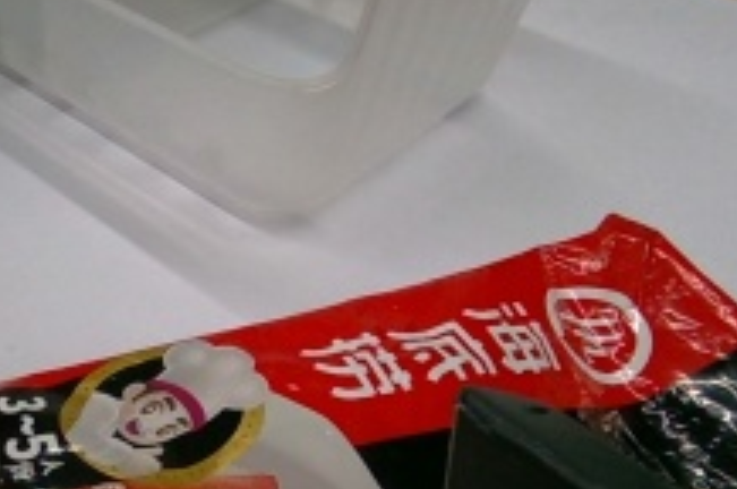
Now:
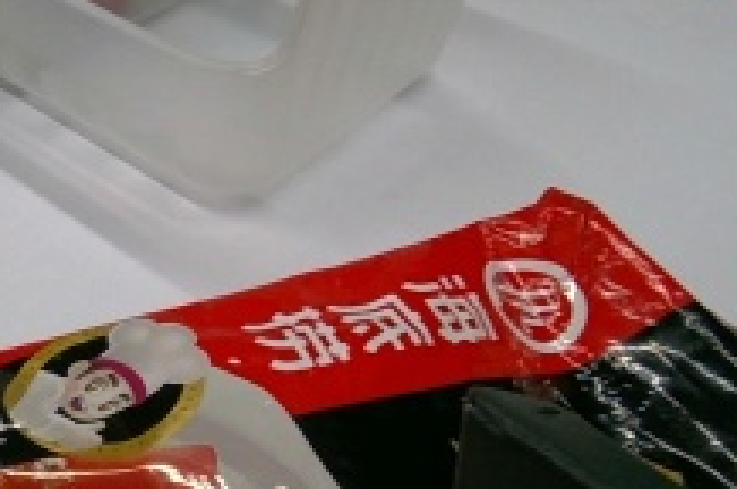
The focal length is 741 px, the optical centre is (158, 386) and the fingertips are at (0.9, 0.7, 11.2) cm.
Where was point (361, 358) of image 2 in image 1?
[424, 387]
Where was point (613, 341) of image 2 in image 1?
[680, 374]
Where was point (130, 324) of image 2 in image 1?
[187, 345]
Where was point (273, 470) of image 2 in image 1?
out of view
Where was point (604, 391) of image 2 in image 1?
[672, 426]
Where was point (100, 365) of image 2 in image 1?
[156, 387]
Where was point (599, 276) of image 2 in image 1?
[665, 307]
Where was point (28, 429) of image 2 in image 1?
[85, 452]
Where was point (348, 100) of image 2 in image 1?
[401, 120]
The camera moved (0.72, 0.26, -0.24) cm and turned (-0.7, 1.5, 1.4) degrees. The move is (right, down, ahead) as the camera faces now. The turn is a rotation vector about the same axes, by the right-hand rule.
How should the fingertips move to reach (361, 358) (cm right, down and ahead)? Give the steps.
Same point in image 1: (424, 387)
Lens distortion: small
With the camera's turn undone = (424, 387) rotated by (0.7, -1.5, -1.4) degrees = (402, 372)
Disparity in x = 402 - 361 = 41 px
Pixels from centre = 402 - 158 = 244 px
Depth = (focal length × move right - pixels from centre × move ahead) / disparity = (741 × 0.72 - 244 × (-0.24)) / 41 = (533.52 - (-58.56)) / 41 = 592.08 / 41 = 14.4 cm
Right of the camera = (x - centre x) × depth / focal length = (361 - 158) × 14.4 / 741 = 3.9 cm
Down from the camera = (y - centre y) × depth / focal length = (358 - 386) × 14.4 / 741 = -0.5 cm
From the fingertips = (right, down, depth) - fingertips = (3.9, -0.5, 14.4) - (0.9, 0.7, 11.2) = (3.0, -1.2, 3.2) cm
Would closing now pinch that exact spot? no
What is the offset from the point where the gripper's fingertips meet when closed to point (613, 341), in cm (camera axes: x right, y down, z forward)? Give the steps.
Same point in image 1: (680, 374)
Lens distortion: small
With the camera's turn undone = (680, 374) rotated by (0.7, -1.5, -1.4) degrees = (651, 353)
Disparity in x = 651 - 613 = 38 px
Pixels from centre = 651 - 158 = 493 px
Depth = (focal length × move right - pixels from centre × move ahead) / disparity = (741 × 0.72 - 493 × (-0.24)) / 38 = (533.52 - (-118.32)) / 38 = 651.84 / 38 = 17.2 cm
Right of the camera = (x - centre x) × depth / focal length = (613 - 158) × 17.2 / 741 = 10.6 cm
Down from the camera = (y - centre y) × depth / focal length = (341 - 386) × 17.2 / 741 = -1.0 cm
From the fingertips = (right, down, depth) - fingertips = (10.6, -1.0, 17.2) - (0.9, 0.7, 11.2) = (9.7, -1.7, 6.0) cm
Would closing now pinch that exact spot? no
